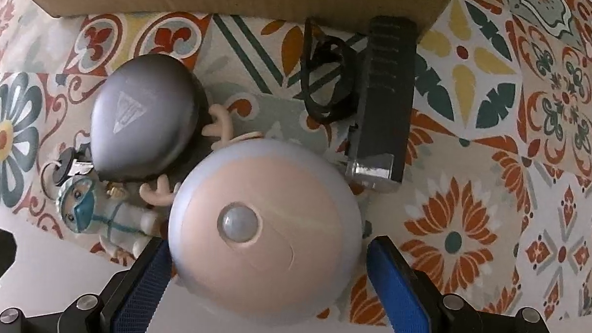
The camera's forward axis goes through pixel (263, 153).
Estimate the camera-relative 3D coordinates of the pale pink round gadget. Units: cm. Axes: x right, y down, z forward. -> -0.1, 2.1, 9.1
